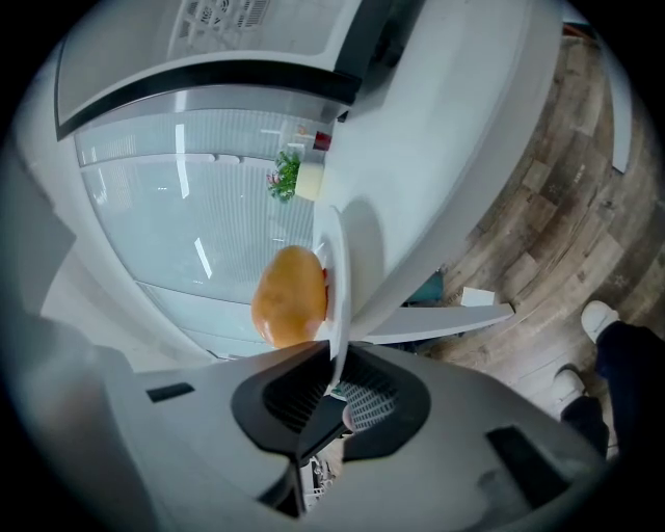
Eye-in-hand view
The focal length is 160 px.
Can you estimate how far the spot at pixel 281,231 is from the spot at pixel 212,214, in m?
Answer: 0.356 meters
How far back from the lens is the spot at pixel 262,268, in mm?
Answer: 931 millimeters
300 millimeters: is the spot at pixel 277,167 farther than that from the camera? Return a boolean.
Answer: True
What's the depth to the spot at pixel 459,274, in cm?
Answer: 67.5 centimeters
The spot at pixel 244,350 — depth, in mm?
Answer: 2270 millimeters
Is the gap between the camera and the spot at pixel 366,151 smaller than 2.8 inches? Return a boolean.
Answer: False
